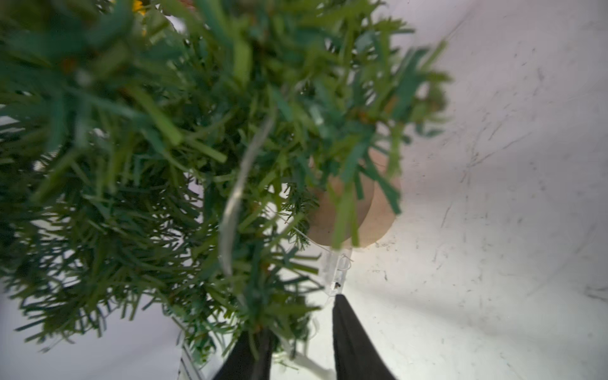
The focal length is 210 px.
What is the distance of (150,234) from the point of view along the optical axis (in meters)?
0.11

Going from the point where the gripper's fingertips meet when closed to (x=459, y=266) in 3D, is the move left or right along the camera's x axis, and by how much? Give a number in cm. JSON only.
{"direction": "right", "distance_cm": 12.2}

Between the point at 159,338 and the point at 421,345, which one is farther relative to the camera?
the point at 159,338

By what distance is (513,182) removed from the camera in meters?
0.15

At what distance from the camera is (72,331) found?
0.359 ft

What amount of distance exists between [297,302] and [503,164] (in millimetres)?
177

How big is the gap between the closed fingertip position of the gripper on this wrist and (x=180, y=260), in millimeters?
69

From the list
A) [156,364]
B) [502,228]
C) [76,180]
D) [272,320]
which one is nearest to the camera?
[272,320]

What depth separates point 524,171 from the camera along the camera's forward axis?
14.7cm

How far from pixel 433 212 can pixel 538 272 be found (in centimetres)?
6.8

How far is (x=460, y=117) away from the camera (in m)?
0.18

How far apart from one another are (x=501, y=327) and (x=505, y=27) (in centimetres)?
21.1

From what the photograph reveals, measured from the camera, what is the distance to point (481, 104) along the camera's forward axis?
17.3cm

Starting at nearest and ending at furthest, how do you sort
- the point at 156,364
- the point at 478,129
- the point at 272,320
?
the point at 272,320, the point at 478,129, the point at 156,364

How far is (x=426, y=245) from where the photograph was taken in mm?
185

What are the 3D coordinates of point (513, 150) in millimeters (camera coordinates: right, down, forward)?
(153, -23, 153)

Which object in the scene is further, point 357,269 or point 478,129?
point 357,269

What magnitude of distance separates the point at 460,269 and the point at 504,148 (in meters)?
0.09

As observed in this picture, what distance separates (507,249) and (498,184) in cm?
4.3

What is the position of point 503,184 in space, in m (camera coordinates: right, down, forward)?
(0.147, 0.000, 0.154)

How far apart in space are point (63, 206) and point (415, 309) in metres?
0.24

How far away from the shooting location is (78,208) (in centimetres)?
9.8

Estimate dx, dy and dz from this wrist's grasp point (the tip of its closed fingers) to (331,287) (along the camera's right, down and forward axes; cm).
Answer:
(3.3, 5.4, 13.8)

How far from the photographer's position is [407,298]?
188 millimetres

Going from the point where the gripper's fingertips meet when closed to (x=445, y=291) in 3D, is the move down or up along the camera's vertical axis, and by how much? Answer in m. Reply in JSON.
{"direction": "down", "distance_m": 0.027}

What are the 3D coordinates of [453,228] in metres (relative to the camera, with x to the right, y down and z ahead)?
(0.124, 0.032, 0.172)

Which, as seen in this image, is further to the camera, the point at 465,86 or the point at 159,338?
the point at 159,338
